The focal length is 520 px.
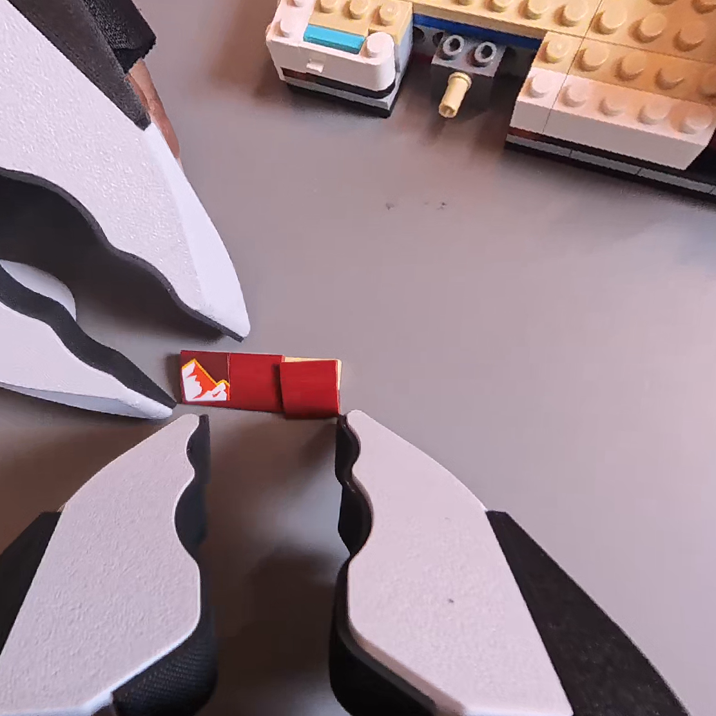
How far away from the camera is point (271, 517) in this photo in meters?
0.15

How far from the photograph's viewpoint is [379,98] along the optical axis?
0.16 meters

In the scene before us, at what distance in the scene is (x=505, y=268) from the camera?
6.03 inches

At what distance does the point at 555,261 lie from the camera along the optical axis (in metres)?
0.15

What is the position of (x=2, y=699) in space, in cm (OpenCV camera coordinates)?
(-4.3, 4.1, 5.0)

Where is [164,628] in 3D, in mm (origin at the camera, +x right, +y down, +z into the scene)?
(-27, 38, 63)

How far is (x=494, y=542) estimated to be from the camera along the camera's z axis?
0.288 ft

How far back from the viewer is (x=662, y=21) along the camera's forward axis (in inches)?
5.42

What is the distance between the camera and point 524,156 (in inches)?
6.23

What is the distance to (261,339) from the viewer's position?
15.8 cm

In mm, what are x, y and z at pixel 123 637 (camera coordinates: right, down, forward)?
(-32, 38, 60)

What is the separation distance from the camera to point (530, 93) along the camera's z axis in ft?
0.46
